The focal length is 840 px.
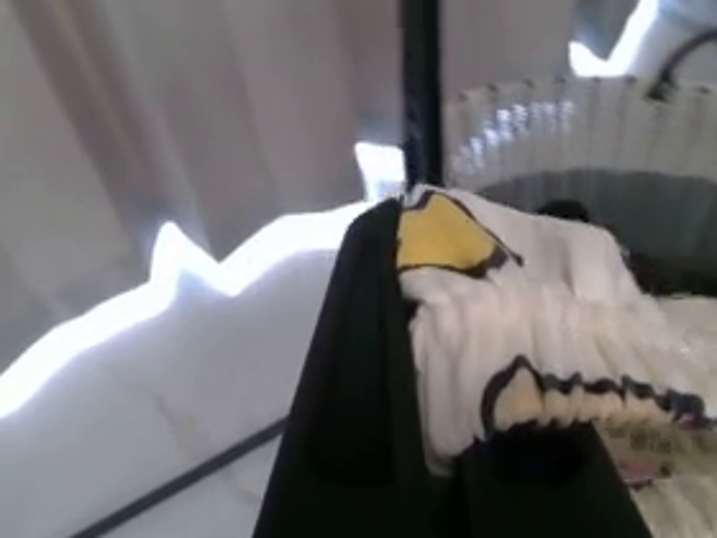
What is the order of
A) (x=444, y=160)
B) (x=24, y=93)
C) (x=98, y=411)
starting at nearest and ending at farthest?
1. (x=444, y=160)
2. (x=24, y=93)
3. (x=98, y=411)

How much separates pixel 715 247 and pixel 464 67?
502 millimetres

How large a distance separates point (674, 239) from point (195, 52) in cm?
66.1

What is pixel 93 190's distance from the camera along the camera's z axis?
3.750 ft

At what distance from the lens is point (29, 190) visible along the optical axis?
1096 millimetres

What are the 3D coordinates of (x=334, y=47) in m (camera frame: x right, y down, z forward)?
(-0.034, -0.312, 1.166)

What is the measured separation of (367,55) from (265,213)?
0.977 feet

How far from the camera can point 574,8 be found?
141.9cm

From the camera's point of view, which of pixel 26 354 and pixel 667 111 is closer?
pixel 667 111

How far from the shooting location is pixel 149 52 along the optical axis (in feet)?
3.385

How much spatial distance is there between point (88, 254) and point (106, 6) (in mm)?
396

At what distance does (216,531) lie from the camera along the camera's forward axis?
110.5 centimetres

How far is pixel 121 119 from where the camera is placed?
1113mm

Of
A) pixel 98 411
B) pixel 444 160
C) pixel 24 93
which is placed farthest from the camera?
pixel 98 411

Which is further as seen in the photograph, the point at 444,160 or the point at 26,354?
the point at 26,354

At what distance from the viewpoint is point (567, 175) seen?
3.336ft

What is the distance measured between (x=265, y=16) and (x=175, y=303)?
478mm

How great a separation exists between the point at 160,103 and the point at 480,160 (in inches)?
16.85

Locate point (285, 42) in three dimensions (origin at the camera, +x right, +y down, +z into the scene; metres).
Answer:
(-0.099, -0.309, 1.125)

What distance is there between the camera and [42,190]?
110.4 cm

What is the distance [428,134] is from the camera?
756 millimetres

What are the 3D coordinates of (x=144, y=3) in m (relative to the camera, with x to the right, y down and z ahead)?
(-0.257, -0.320, 0.988)

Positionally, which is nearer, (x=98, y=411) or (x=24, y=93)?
(x=24, y=93)
